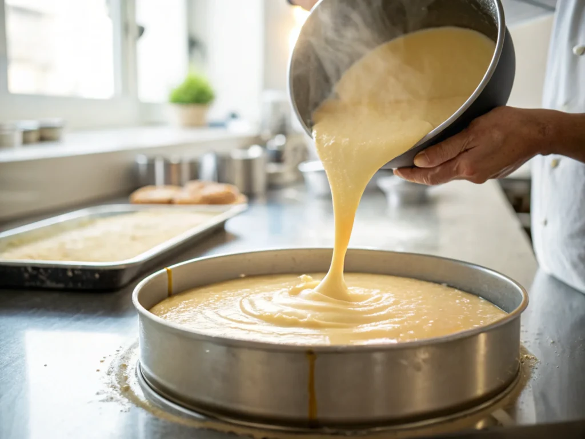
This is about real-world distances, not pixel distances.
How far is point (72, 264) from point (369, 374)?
736mm

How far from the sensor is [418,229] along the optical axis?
1.93 meters

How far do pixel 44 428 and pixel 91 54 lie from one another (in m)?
3.00

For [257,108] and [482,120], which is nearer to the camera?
[482,120]

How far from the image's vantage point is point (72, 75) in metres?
3.14

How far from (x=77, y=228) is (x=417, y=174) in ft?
3.34

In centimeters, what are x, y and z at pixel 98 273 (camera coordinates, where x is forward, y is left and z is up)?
(117, 38, -10)

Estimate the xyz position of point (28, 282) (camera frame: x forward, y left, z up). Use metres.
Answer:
(1.20, 0.52, -0.12)

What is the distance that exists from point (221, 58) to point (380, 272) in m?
3.65

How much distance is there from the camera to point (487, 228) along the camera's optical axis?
6.37 feet

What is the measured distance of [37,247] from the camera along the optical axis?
1.41 metres

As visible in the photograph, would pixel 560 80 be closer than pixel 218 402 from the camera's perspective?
No

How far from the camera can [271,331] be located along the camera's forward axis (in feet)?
2.82

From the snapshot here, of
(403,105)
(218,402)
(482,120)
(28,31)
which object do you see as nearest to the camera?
(218,402)

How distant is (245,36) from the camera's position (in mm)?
4457

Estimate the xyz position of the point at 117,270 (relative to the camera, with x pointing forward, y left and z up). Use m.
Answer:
(1.18, 0.34, -0.10)

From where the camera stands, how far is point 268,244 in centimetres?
168

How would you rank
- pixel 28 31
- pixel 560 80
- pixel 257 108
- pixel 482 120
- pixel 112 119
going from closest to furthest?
pixel 482 120 < pixel 560 80 < pixel 28 31 < pixel 112 119 < pixel 257 108

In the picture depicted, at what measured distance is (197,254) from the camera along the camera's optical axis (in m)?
1.54

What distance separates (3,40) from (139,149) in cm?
66

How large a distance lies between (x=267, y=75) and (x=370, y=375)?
3966 millimetres

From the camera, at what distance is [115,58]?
3.57m

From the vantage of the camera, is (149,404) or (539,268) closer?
(149,404)
